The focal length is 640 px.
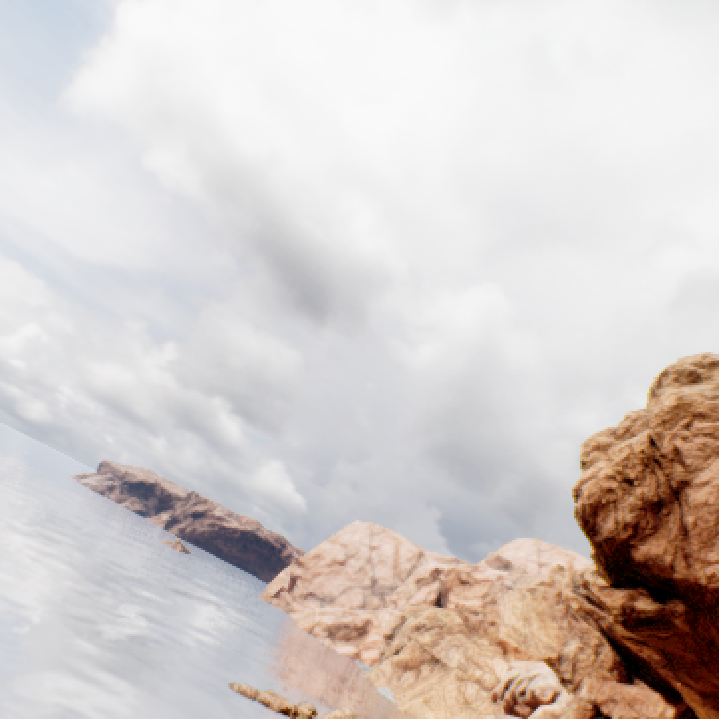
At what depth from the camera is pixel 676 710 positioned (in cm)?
6719

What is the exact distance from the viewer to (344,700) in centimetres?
6815

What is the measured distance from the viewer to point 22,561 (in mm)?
56051

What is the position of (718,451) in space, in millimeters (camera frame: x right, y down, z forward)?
(20800, 5827, 38750)

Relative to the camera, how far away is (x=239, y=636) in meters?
74.2

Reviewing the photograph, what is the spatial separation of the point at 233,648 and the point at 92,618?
70.2 ft

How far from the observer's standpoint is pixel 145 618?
5836cm

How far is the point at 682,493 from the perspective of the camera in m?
38.7

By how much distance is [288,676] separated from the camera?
6577cm

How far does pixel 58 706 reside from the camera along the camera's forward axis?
2927 cm

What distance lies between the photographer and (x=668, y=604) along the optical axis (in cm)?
3783

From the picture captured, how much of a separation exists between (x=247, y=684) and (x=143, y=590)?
25209 millimetres

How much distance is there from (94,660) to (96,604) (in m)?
16.6

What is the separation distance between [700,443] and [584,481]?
8.06m

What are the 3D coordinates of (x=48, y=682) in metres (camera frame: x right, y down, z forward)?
(-17.02, 17.74, 31.56)

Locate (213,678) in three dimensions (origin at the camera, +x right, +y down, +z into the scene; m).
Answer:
(-12.30, 26.85, 49.41)
